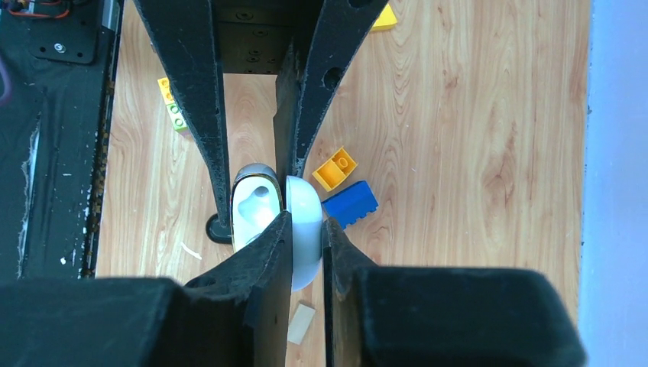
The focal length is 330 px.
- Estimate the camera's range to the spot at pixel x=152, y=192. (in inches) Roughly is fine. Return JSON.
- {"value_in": 16}
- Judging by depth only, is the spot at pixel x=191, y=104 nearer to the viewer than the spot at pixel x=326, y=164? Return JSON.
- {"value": true}
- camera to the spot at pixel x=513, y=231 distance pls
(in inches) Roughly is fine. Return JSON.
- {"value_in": 20}
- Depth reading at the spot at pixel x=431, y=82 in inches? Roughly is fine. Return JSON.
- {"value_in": 19}
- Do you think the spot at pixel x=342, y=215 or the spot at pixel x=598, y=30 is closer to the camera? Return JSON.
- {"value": "spot at pixel x=342, y=215"}
